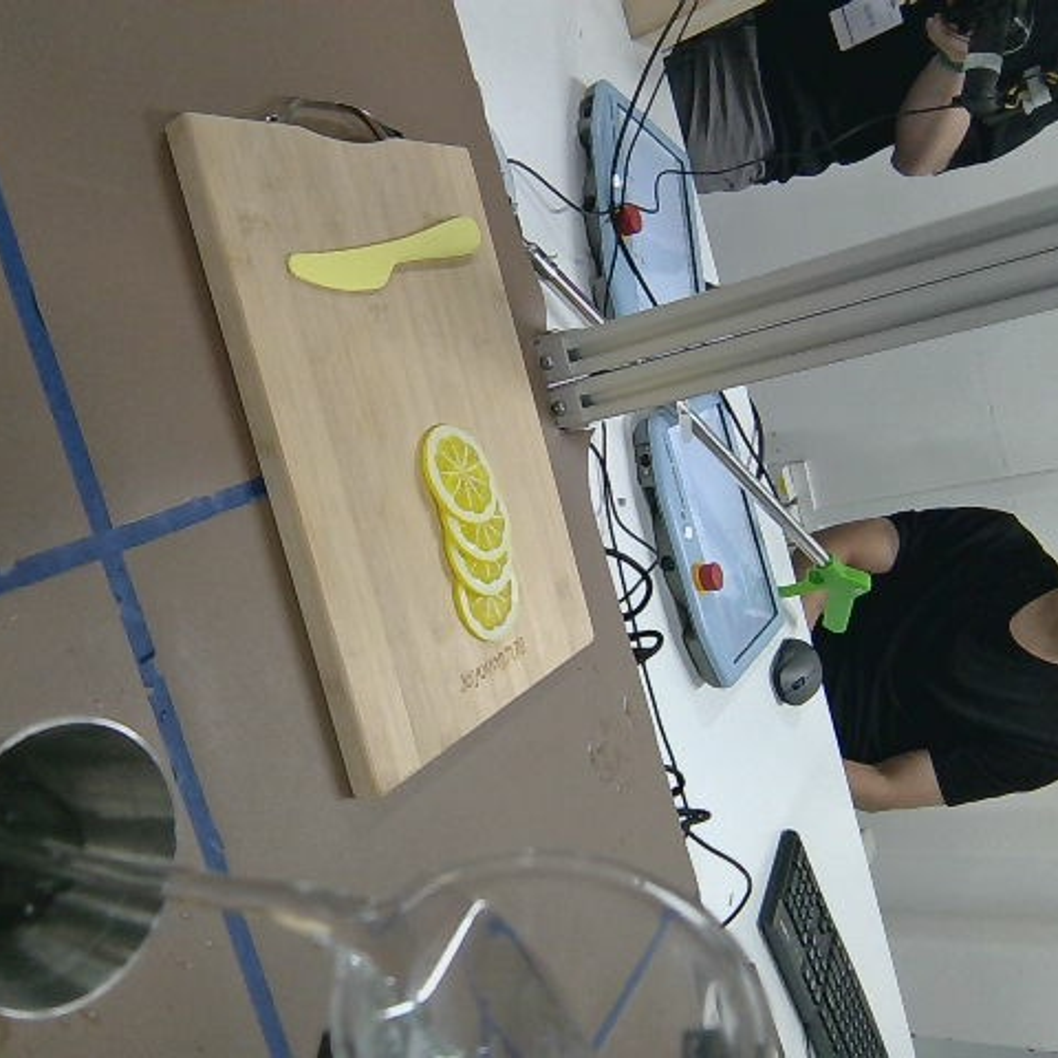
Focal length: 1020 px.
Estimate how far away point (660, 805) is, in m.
0.747
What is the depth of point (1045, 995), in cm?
203.4
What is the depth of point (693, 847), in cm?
100.4
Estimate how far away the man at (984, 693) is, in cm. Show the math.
Actual size ≈ 45.6 cm
Edge pixels: (969, 511), (993, 796)
Apparent size = √((993 − 969)² + (796 − 511)²) = 286 px
Distance = focal length × actual size ÷ apparent size = 1020 × 45.6 ÷ 286 = 162.6 cm
